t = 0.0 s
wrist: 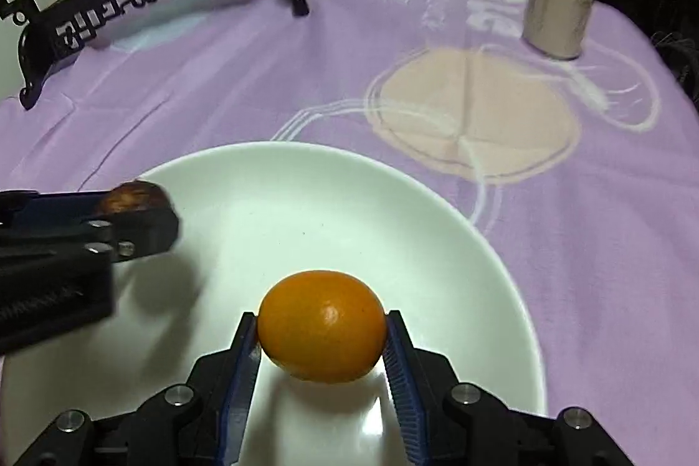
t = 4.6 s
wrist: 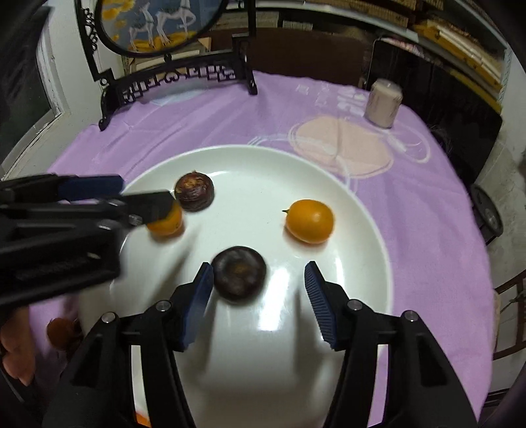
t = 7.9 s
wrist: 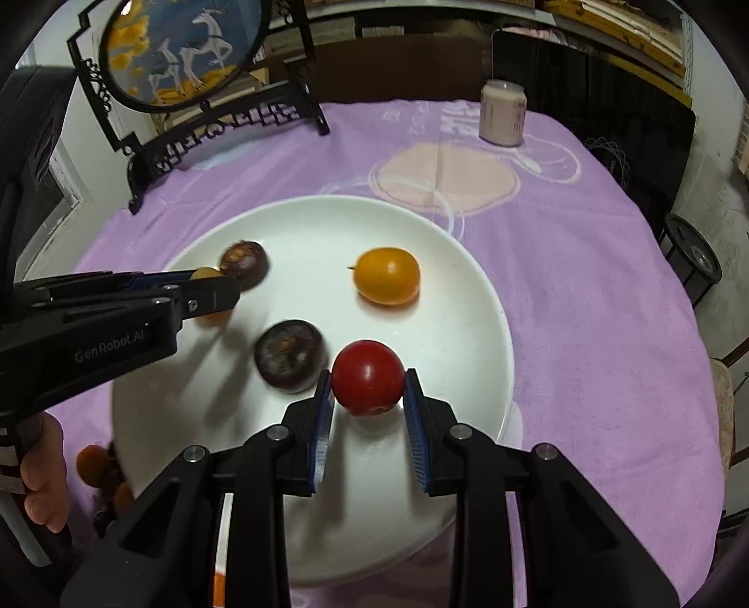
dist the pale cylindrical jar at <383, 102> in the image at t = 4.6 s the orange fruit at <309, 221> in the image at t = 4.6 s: 308 mm
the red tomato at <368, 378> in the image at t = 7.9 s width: 28 mm
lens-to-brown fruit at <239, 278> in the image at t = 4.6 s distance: 131 mm
